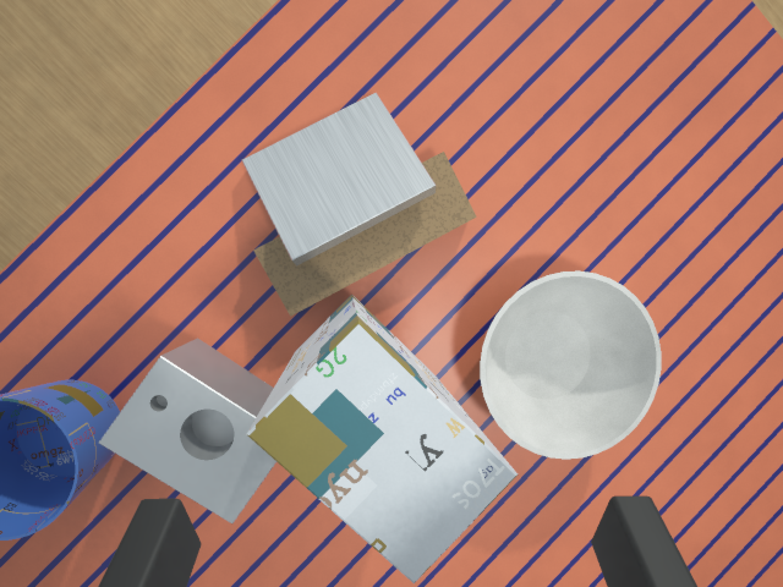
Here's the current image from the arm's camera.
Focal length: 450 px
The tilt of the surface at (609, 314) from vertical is 36 deg.
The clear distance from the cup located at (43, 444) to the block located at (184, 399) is 1.1cm.
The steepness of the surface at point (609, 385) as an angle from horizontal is 49 deg.
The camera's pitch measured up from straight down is 7 deg.
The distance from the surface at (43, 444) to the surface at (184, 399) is 11.7cm.
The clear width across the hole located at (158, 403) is 0.8cm.
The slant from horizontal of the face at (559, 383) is 0 deg.
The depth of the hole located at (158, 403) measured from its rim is 0.8cm.
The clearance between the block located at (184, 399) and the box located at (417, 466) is 2.2cm.
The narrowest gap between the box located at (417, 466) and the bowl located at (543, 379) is 1.9cm.
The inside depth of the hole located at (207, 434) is 1.7cm.
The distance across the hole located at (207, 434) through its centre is 2.5cm.
